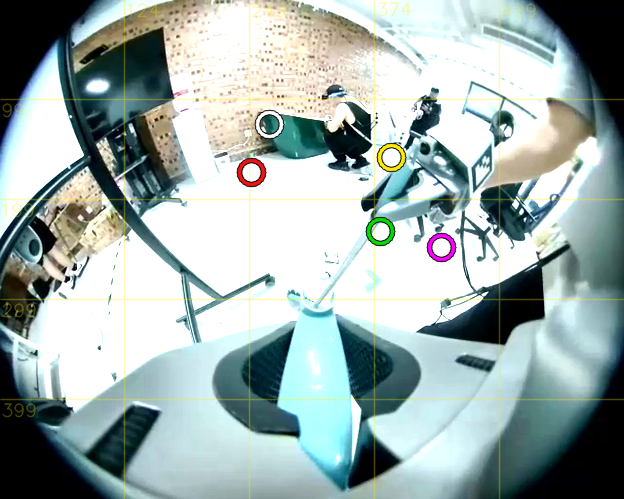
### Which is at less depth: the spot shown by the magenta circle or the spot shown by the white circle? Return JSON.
{"estimate": "spot shown by the magenta circle"}

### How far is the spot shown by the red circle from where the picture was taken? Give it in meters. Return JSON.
{"estimate_m": 1.58}

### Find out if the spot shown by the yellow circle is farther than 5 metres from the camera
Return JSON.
{"estimate": false}

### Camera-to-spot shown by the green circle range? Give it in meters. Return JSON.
{"estimate_m": 1.09}

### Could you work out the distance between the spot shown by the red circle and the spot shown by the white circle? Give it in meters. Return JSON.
{"estimate_m": 0.66}

